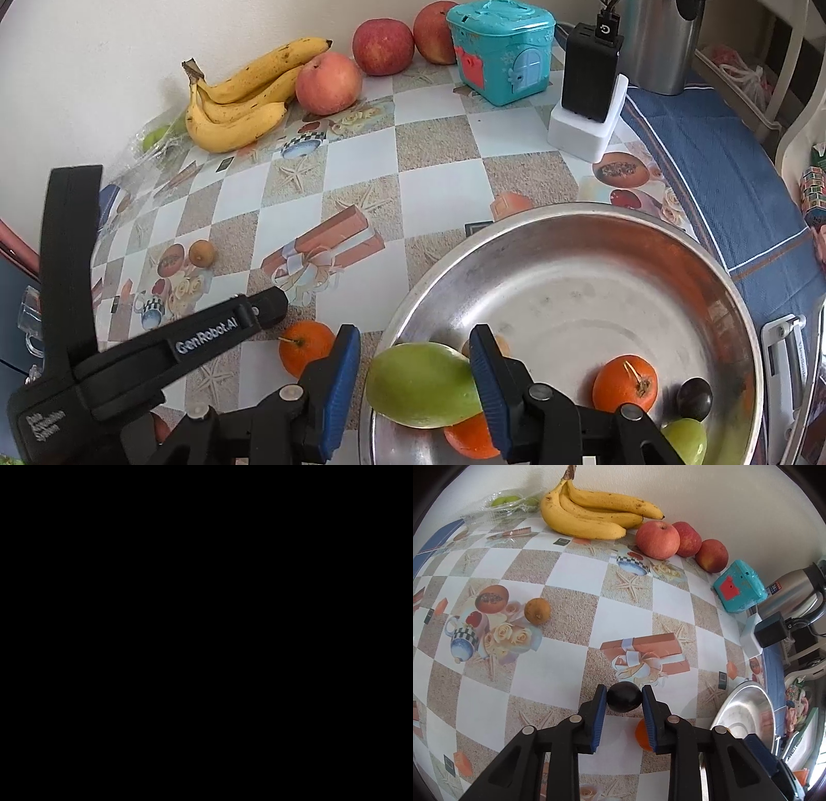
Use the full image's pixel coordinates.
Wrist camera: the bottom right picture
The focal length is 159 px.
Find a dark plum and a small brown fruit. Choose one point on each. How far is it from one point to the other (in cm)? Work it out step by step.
Dark plum: at (624, 702), depth ≈ 11.6 cm
Small brown fruit: at (537, 611), depth ≈ 12.6 cm
Gap across the image ≈ 10.8 cm
Depth gap = 12.6 − 11.6 = 1.0 cm
Distance = √(gap across the image² + depth gap²) = √(10.8² + 1.0²) = 10.8 cm
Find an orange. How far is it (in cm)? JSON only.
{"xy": [641, 736], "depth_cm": 11.8}
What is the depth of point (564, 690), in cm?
13.1
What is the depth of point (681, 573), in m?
0.24
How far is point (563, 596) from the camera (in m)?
0.16
